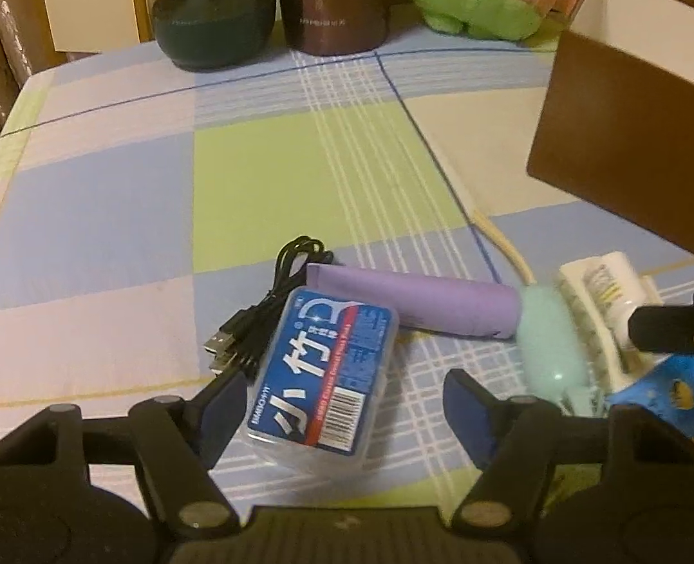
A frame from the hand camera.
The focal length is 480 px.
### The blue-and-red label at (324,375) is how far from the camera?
20.8cm

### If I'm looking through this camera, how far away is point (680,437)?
7.2cm

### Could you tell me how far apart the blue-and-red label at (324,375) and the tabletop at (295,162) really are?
18.3cm

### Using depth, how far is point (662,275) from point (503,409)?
24.4cm

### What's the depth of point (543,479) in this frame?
7.1cm

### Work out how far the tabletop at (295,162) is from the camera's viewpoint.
33.8cm

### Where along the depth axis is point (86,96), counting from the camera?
40.3cm

